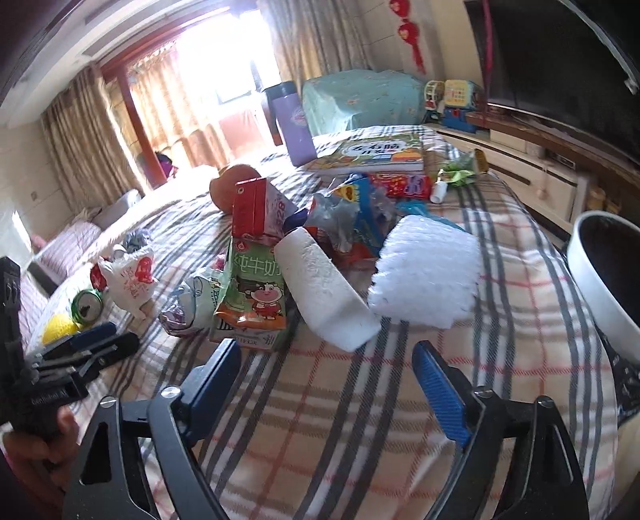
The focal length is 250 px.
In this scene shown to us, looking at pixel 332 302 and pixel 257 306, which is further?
pixel 257 306

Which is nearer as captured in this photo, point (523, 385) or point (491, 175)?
point (523, 385)

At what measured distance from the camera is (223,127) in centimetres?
297.3

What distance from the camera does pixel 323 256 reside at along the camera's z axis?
0.470ft

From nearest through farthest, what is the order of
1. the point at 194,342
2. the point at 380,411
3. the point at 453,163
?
1. the point at 380,411
2. the point at 194,342
3. the point at 453,163

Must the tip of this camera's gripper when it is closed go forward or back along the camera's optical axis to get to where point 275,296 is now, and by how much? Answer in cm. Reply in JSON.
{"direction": "forward", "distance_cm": 4.1}

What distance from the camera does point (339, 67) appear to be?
6.018 ft

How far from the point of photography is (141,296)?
241mm

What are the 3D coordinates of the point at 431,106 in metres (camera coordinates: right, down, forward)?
(0.729, -1.151, 1.282)

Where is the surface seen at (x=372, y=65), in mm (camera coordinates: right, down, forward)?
(494, -2210, 1859)

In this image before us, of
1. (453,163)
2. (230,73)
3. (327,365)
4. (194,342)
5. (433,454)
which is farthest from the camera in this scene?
(230,73)

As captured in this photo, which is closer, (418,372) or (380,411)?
(418,372)

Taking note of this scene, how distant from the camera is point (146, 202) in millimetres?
1550

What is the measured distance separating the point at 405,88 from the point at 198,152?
3082mm

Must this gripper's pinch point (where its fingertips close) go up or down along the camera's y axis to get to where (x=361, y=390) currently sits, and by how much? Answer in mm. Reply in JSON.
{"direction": "down", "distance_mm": 31}

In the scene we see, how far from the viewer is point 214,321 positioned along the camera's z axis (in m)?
0.15

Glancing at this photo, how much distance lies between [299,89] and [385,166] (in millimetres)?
2223

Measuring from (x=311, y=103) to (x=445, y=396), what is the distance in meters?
2.33

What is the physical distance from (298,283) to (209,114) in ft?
12.85

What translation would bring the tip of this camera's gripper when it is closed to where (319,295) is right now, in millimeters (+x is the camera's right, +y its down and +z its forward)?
(-4, -26, 0)

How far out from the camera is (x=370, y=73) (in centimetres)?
159.6

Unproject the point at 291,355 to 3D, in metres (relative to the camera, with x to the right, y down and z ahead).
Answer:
(-0.023, 0.056, 0.163)

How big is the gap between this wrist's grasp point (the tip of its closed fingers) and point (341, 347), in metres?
0.01

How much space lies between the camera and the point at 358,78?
1.54 meters

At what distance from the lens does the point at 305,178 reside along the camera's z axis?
40.3cm

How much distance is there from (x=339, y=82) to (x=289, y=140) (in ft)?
5.75

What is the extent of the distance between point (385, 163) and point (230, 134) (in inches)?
145.60
